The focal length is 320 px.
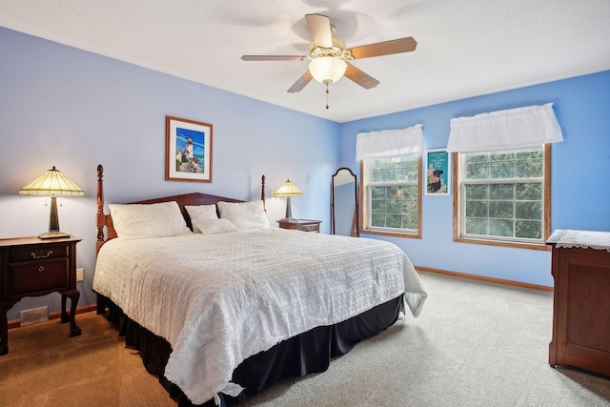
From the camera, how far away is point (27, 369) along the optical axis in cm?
203

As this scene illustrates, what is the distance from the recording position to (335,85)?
12.7ft

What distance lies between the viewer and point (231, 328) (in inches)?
60.2

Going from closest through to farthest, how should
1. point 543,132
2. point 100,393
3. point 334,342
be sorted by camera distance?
point 100,393 < point 334,342 < point 543,132

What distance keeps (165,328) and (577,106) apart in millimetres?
4495

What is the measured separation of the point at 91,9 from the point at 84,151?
125cm

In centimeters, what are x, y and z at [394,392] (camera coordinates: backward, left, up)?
(-182, -50, -107)

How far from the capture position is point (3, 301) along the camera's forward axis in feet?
7.29

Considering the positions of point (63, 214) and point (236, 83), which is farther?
point (236, 83)

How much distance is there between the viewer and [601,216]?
337 centimetres

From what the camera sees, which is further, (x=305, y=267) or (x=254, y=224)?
(x=254, y=224)

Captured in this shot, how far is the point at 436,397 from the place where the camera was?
176 cm

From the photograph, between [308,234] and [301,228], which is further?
[301,228]

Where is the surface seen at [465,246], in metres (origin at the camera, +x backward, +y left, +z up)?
(-4.34, -2.17, -0.58)

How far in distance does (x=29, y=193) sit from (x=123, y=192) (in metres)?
0.84

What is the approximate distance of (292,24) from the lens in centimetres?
248

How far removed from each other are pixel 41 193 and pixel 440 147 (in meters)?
4.54

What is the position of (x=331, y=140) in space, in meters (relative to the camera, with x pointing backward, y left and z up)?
(-5.65, -0.46, 1.11)

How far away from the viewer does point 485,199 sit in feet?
14.0

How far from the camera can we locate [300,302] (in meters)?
1.90

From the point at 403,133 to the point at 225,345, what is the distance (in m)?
4.24

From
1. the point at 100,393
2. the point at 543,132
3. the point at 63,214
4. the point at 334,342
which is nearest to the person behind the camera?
the point at 100,393

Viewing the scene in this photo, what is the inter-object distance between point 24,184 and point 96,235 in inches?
27.8
